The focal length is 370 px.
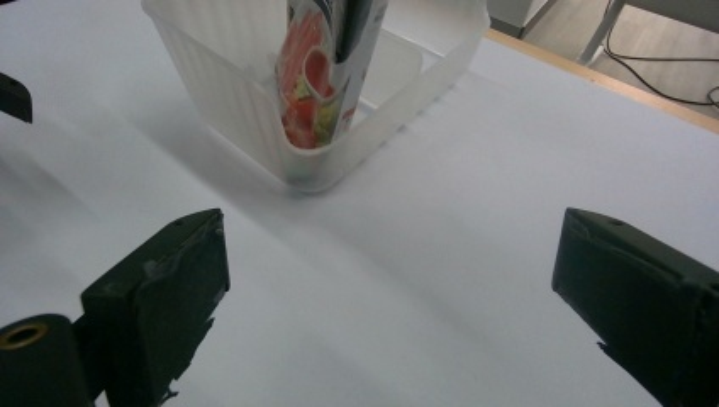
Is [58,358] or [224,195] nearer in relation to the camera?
[58,358]

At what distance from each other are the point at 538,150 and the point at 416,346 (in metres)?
0.189

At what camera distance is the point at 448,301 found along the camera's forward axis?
0.706 ft

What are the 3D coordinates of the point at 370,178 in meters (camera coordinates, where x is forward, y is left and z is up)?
(0.264, -0.008, 0.017)

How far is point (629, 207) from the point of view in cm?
26.4

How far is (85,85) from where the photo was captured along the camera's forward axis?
0.997 feet

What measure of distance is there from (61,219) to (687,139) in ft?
1.564

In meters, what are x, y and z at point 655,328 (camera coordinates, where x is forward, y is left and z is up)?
(0.065, -0.053, -0.022)

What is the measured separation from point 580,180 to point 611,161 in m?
0.039

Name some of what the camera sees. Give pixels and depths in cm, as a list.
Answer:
- ribbed bin [246,94]: 19.4 cm

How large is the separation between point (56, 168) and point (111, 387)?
258mm

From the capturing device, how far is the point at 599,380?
0.195 metres

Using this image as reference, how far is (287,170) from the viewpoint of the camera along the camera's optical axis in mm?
230

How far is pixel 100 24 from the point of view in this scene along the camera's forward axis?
0.362 m

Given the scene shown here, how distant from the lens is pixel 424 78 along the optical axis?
0.261m

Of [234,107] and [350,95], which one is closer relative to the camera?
[350,95]

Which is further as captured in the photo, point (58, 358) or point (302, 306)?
point (302, 306)

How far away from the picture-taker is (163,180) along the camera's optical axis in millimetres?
252
